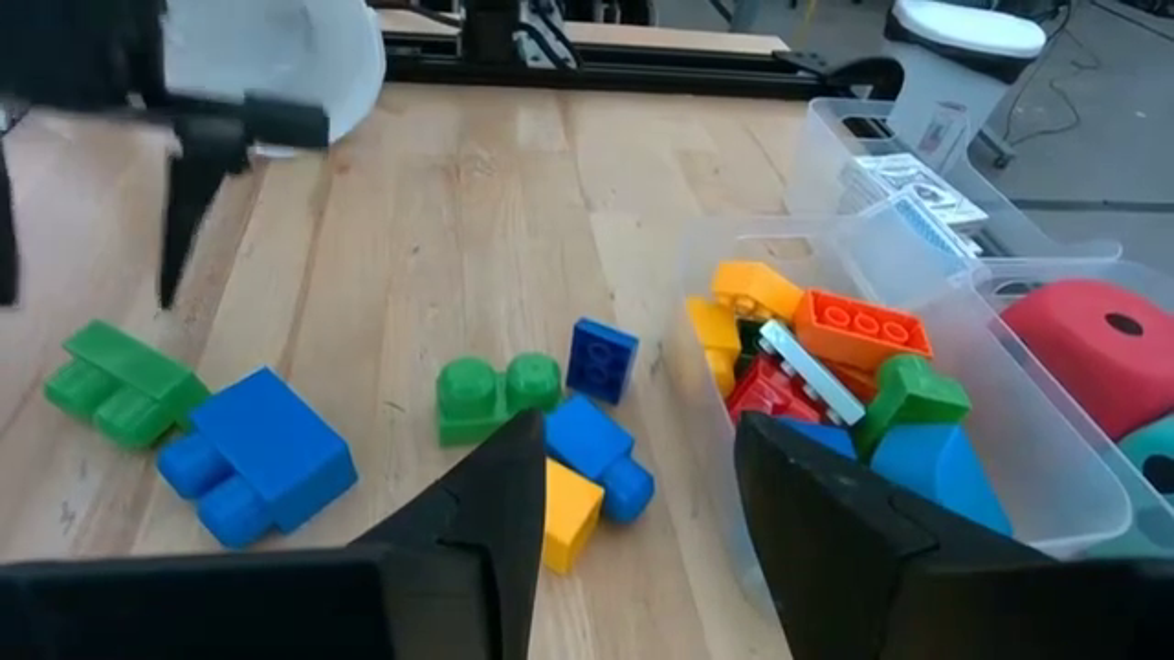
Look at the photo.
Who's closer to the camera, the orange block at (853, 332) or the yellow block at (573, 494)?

The yellow block

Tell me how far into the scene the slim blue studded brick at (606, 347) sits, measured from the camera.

Roughly 0.302 meters

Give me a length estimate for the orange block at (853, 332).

Roughly 0.066 meters

